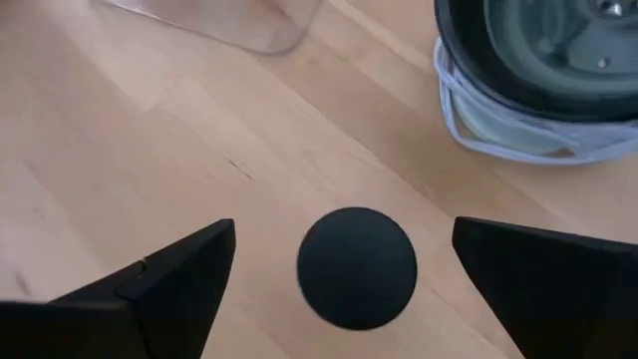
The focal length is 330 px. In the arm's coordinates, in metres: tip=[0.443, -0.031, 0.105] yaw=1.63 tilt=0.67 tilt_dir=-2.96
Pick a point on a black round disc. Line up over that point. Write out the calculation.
Black round disc: pixel (357, 258)
Going straight down, the gripper lands at: (350, 239)
Error right in the image ≈ 0.003 m
Error up in the image ≈ -0.007 m
Image right, in the arm's axes = (cos(yaw), sin(yaw)) = (cos(1.63), sin(1.63)) = (-0.059, 0.998)
Image up, in the arm's axes = (-sin(yaw), cos(yaw)) = (-0.998, -0.059)
Move = error right * image right + error up * image up = 0.003 * (-0.059, 0.998) + (-0.007) * (-0.998, -0.059) = (0.007, 0.003) m
New position = tip + move = (0.443, -0.031) + (0.007, 0.003) = (0.450, -0.028) m
Distance to move = sqrt(0.007^2 + 0.003^2) = 0.008 m
Lined up to begin with (within 0.02 m)? 0.008 < 0.02, so yes
